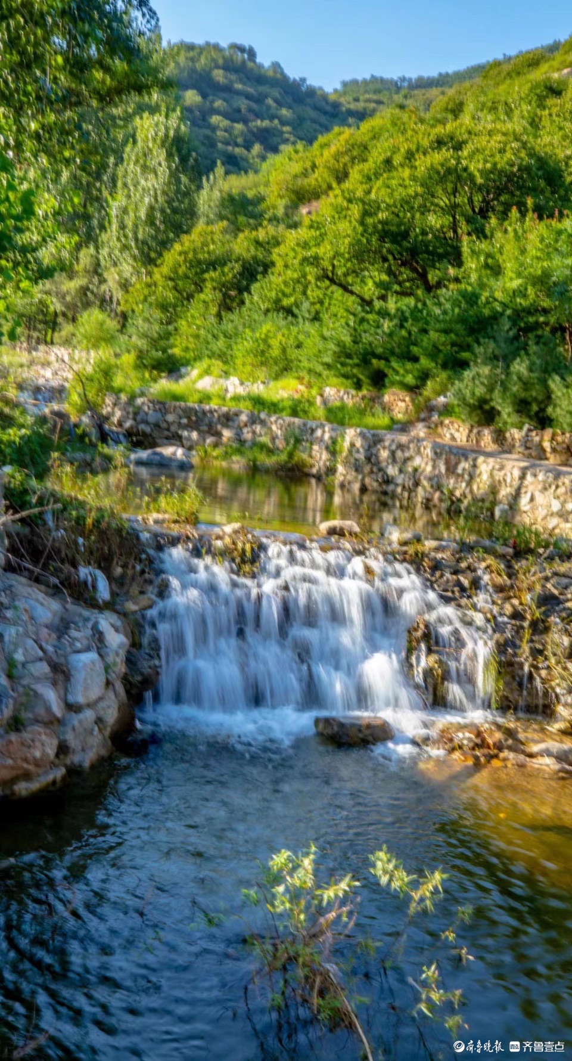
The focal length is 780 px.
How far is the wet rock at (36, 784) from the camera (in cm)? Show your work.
Opposite edges: (8, 795), (66, 772)
Actual size ≈ 42.6 cm
Apparent size = √((66 - 8)² + (795 - 772)²) = 62 px
Depth = focal length × actual size / apparent size = 780 × 42.6 / 62 = 535.9 cm
